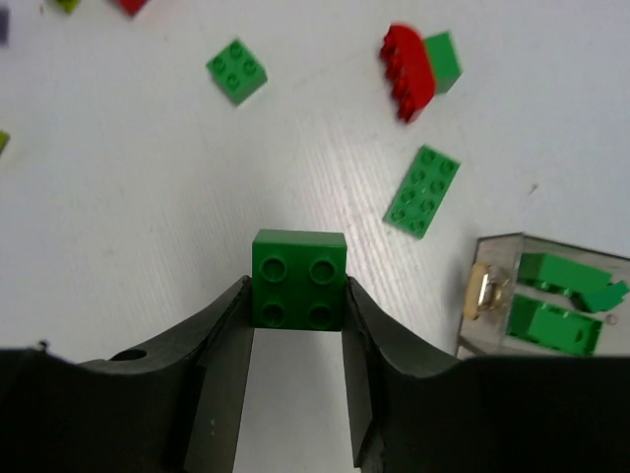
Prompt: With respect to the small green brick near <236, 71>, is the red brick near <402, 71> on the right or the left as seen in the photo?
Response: right

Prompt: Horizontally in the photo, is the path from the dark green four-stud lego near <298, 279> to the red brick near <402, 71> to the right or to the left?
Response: right

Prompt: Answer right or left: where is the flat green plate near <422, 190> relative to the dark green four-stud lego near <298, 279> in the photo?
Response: right

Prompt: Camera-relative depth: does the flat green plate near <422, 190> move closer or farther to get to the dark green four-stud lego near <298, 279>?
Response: closer

